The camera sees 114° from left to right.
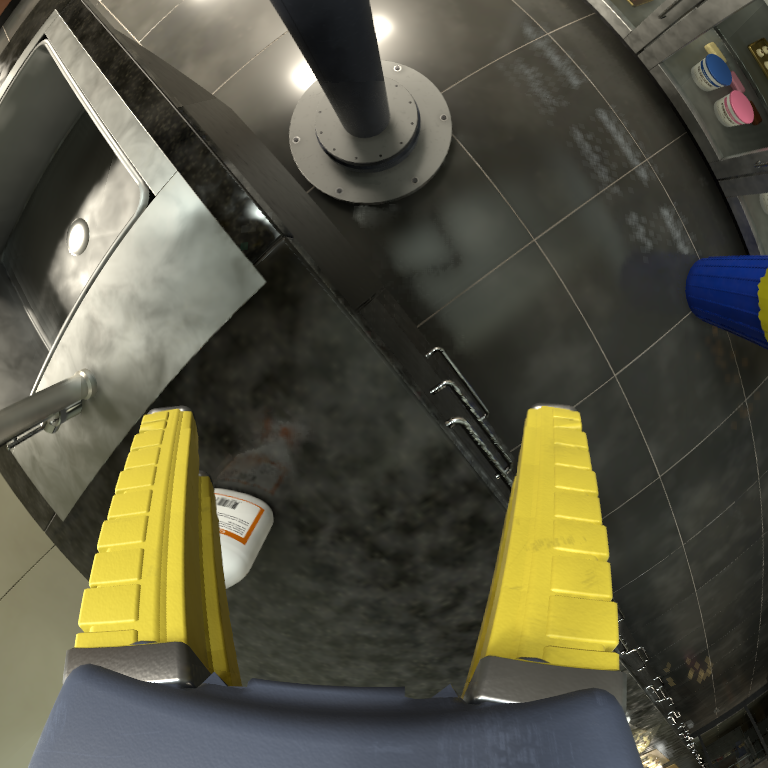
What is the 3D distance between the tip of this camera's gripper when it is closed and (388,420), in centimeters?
27.2

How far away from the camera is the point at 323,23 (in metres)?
0.40

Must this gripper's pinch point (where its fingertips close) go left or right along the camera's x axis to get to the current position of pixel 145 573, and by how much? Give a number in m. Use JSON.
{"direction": "left", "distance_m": 0.039}

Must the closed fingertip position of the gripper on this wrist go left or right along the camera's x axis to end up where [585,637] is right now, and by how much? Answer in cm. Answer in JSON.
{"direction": "right", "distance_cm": 4.4}

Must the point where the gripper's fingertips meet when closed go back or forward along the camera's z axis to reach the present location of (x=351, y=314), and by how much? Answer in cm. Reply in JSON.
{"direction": "forward", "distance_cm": 24.7}

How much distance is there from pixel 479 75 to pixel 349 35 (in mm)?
836

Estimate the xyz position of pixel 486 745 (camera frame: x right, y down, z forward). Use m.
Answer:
(0.013, 0.046, 0.033)

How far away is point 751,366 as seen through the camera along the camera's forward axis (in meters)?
1.22

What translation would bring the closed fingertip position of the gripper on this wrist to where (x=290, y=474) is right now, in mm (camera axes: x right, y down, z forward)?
(-103, 82, 303)

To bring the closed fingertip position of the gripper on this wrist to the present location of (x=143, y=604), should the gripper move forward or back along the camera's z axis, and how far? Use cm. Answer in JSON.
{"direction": "back", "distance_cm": 8.9}

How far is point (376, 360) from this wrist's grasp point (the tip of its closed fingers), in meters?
0.26

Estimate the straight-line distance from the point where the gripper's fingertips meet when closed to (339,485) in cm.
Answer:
31.9

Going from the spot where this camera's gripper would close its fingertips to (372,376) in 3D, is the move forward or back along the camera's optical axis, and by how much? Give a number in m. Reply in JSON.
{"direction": "forward", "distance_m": 0.258}

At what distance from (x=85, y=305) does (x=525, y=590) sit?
558 mm

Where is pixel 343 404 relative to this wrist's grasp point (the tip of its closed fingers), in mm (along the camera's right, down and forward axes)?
(-34, -5, 270)

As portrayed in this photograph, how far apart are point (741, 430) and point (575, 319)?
117.6 cm

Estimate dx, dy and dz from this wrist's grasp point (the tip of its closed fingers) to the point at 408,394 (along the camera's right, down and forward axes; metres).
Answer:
(0.035, -0.016, 0.261)

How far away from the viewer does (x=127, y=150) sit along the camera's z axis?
333 millimetres

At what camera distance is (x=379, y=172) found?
1.11m

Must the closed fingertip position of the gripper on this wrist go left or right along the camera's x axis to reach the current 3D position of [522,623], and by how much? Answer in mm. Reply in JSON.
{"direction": "right", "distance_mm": 34}
